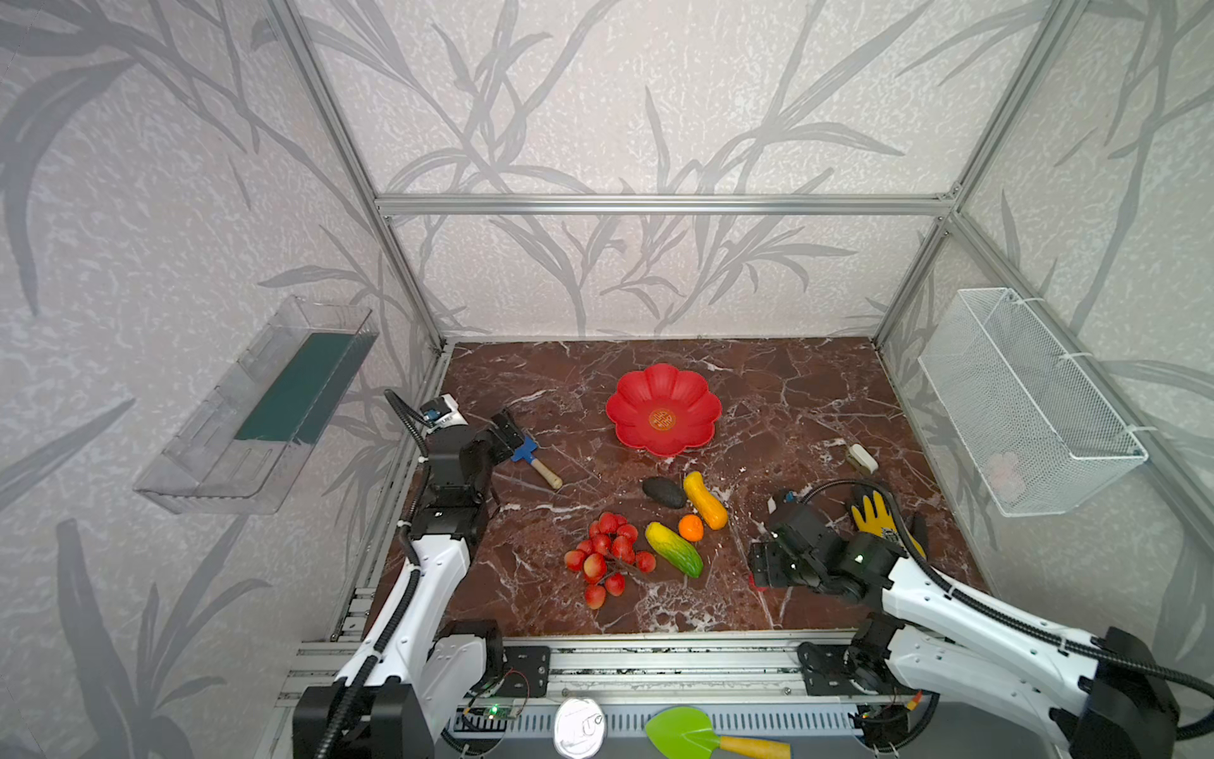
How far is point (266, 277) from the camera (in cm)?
71.4
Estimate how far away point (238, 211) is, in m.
0.663
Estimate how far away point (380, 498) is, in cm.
100.7
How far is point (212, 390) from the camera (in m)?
0.622
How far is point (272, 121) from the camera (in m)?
0.723
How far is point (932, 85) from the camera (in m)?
0.821
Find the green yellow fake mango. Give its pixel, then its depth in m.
(676, 550), 0.845 m
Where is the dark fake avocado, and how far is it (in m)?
(671, 494), 0.911 m
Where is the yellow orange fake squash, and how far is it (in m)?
(715, 513), 0.900 m
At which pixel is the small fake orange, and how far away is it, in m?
(691, 526), 0.875 m
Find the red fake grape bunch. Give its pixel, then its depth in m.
(604, 560), 0.815 m
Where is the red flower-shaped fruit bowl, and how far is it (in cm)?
(663, 410), 110.4 cm
